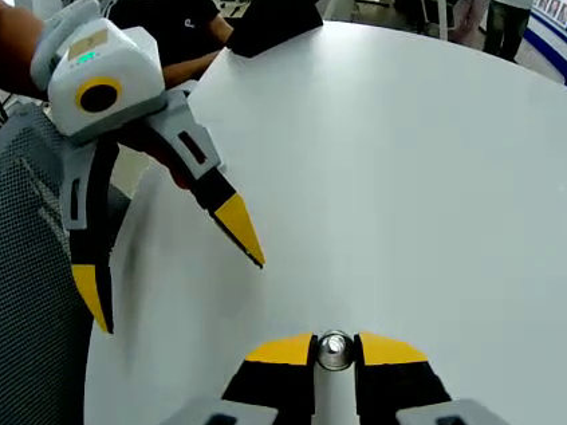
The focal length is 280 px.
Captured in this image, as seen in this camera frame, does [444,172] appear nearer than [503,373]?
No

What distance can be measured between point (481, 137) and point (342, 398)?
0.365m

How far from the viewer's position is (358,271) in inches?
8.90

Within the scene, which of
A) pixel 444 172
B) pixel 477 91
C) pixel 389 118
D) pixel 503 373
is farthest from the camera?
pixel 477 91

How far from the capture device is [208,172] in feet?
0.575

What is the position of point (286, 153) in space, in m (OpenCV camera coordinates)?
(0.002, -0.064, 0.303)

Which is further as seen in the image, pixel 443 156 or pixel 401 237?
pixel 443 156

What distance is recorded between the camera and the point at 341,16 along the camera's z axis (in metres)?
1.735

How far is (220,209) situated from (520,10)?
7.519 feet

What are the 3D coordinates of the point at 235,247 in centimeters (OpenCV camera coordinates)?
(-4.3, 3.0, 24.5)

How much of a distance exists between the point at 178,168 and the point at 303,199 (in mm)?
128

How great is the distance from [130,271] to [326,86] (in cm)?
34.0

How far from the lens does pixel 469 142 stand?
12.04 inches

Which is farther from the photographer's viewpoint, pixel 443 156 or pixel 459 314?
pixel 443 156

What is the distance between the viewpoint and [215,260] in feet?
0.784

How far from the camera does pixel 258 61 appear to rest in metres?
0.427

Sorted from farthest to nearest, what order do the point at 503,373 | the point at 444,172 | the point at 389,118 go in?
the point at 389,118
the point at 444,172
the point at 503,373

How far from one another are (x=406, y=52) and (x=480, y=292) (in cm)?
46.2

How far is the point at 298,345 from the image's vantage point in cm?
9.4

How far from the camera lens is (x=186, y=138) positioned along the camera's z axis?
176 millimetres

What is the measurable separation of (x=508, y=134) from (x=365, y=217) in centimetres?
29.4

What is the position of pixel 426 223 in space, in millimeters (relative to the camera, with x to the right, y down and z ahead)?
(136, 11, 245)

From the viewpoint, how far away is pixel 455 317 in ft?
0.638
